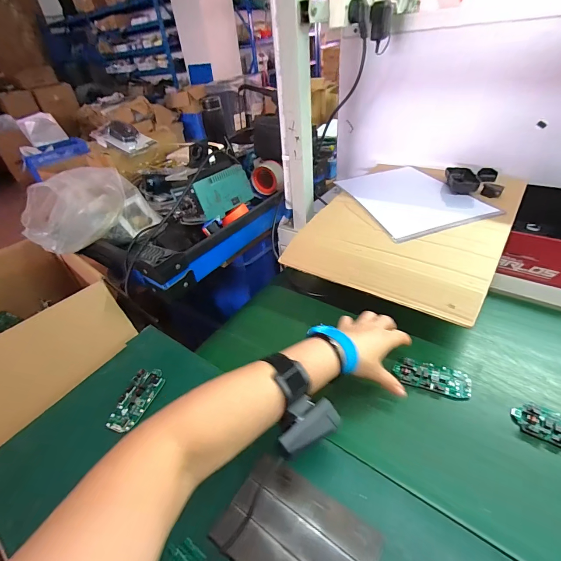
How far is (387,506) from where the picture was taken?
1.083 ft

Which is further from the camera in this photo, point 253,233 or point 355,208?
point 253,233

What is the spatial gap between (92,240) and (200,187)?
0.851ft

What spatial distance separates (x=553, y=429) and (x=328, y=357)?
28.2 centimetres

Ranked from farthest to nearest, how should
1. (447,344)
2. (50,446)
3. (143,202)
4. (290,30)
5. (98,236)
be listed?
(143,202) > (98,236) > (290,30) > (447,344) > (50,446)

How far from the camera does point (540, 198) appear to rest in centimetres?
71.2

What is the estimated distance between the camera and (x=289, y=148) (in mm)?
682

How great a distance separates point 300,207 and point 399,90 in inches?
14.28

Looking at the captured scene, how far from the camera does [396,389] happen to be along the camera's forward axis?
0.402 metres

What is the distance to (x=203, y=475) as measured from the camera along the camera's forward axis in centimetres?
26.8

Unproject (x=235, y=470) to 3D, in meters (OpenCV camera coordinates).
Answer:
(-0.053, 0.222, 0.358)

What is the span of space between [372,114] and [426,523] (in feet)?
2.762

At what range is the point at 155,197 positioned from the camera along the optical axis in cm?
87.1

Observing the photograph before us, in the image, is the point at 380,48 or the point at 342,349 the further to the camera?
the point at 380,48

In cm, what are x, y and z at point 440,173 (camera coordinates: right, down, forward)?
(38.5, -25.9, 76.9)

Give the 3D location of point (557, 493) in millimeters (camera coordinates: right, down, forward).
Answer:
(305, 235, 344)

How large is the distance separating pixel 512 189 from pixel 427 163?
22.5cm

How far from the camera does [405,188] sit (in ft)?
2.585

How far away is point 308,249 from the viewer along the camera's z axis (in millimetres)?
591

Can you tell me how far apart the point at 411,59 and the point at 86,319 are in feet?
2.879

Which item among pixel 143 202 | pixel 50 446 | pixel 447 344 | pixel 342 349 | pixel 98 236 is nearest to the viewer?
pixel 342 349

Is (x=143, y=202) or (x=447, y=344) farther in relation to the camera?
(x=143, y=202)

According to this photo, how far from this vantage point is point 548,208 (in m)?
0.703
